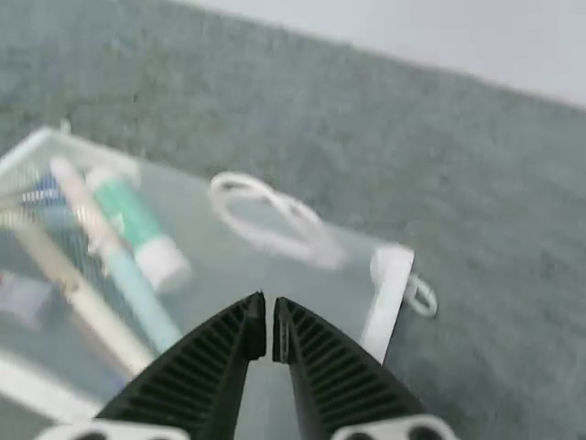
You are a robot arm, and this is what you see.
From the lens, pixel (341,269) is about 23.9 cm away.
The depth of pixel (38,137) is 25.9 cm.
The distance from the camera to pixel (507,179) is 31.2 cm.
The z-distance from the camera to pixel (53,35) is 32.9 cm.
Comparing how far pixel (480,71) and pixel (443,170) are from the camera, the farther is pixel (480,71).
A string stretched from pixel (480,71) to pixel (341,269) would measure 27.6 cm.
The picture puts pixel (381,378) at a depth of 8.9 cm.
